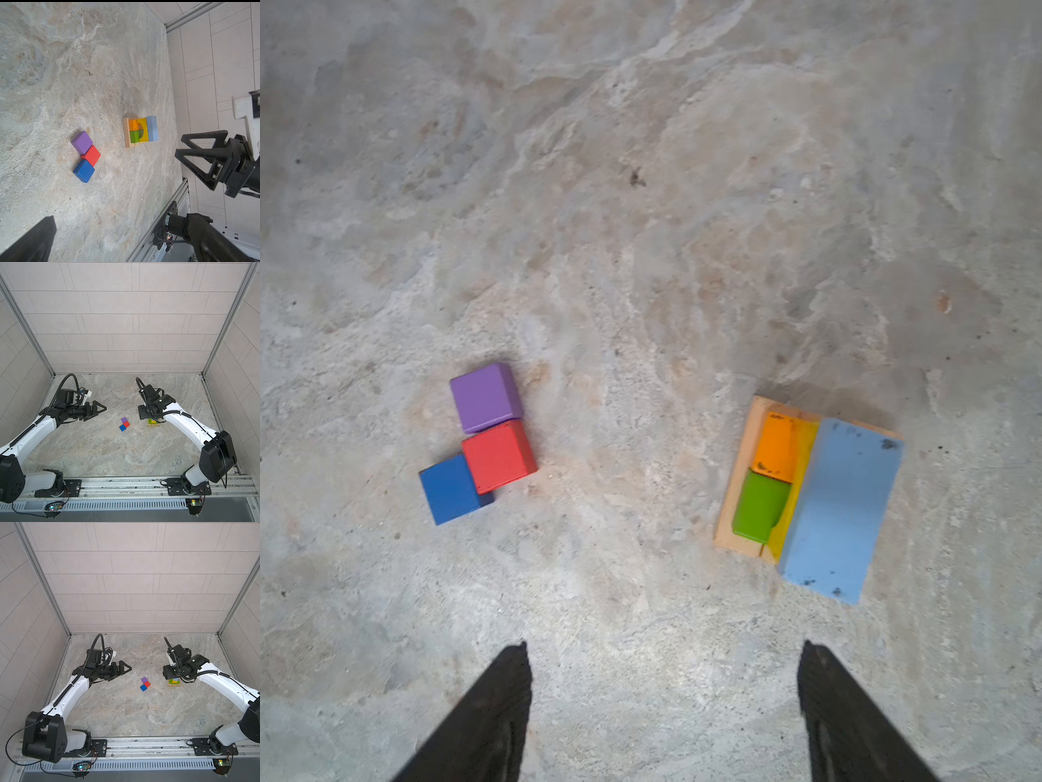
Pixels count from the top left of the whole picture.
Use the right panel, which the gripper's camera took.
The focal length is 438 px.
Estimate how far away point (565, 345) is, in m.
0.250
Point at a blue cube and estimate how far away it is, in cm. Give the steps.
Pixel: (448, 490)
Endpoints: (441, 462), (465, 514)
Span in pixels = √((465 − 441)² + (514 − 462)²) = 57 px
Actual span ≈ 3.0 cm
Distance from the camera = focal length × actual span ÷ span in pixels = 438 × 3.0 ÷ 57 = 23.1 cm
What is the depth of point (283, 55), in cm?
26.6
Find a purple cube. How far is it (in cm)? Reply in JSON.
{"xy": [485, 398], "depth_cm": 23.9}
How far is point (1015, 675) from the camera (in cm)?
22.7
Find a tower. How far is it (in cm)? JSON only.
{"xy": [804, 493], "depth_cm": 16.9}
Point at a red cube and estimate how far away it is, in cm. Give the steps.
Pixel: (499, 455)
Endpoints: (468, 469), (528, 444)
Span in pixels = √((528 − 468)² + (469 − 444)²) = 65 px
Actual span ≈ 3.5 cm
Distance from the camera = focal length × actual span ÷ span in pixels = 438 × 3.5 ÷ 65 = 23.6 cm
